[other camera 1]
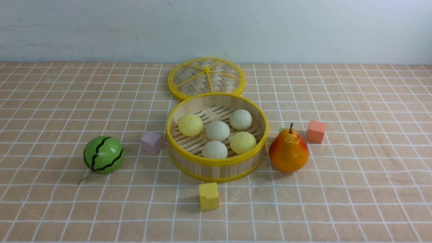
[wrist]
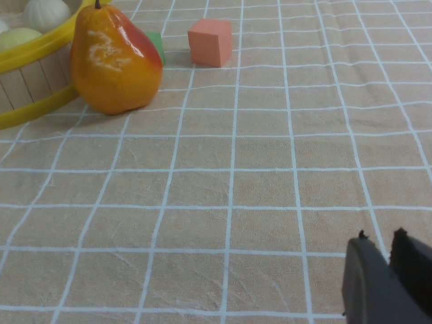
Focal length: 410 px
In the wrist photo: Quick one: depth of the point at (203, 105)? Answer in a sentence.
It's about 38.4 centimetres away.
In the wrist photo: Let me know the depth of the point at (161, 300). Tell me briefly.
23.8 centimetres.
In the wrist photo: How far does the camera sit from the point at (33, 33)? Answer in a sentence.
I'd say 38.0 centimetres.
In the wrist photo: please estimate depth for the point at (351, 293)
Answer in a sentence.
I'd say 9.4 centimetres.
